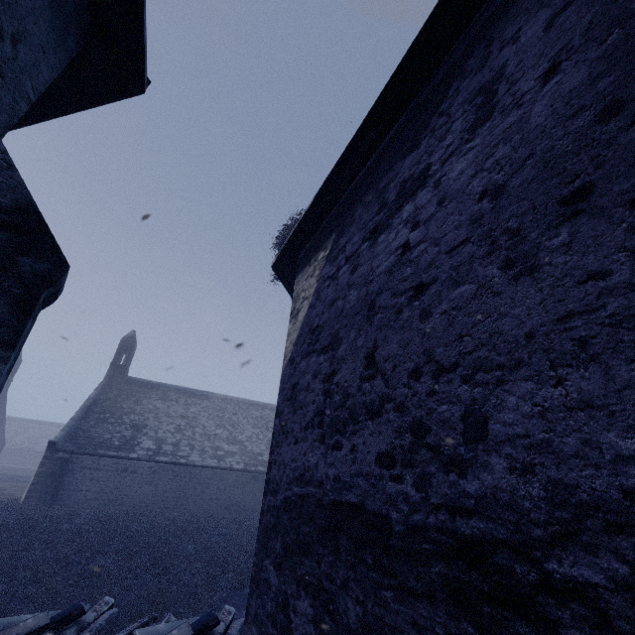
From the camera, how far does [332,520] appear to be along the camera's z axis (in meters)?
3.38

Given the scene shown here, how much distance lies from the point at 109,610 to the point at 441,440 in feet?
19.7

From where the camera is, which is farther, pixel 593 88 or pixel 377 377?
pixel 377 377

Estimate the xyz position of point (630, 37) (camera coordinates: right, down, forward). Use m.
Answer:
(1.96, -1.76, 1.99)

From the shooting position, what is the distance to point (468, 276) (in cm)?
262

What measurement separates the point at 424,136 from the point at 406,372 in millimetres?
2899

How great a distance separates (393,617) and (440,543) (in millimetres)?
764

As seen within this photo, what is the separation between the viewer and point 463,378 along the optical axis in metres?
2.41

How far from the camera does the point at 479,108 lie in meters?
3.05

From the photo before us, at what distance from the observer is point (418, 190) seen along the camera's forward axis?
364 cm

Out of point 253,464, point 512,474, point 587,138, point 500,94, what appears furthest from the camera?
point 253,464

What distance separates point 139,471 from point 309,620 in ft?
69.8

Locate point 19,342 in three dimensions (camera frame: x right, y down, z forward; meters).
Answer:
(-2.41, 0.20, 2.56)

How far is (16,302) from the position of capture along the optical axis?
2.54 m

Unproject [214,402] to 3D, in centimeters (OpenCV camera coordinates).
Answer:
(-933, 771, 2884)

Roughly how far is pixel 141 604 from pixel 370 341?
6.00m

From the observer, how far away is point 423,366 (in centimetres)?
281

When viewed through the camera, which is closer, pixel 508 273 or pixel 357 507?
pixel 508 273

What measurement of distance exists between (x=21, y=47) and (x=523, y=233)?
4.76 m

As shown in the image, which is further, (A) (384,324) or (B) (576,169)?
(A) (384,324)

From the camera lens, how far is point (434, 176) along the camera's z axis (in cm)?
344

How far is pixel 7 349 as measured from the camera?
2428 millimetres

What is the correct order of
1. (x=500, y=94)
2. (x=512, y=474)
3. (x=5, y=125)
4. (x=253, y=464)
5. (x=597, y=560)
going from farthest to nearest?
(x=253, y=464), (x=5, y=125), (x=500, y=94), (x=512, y=474), (x=597, y=560)
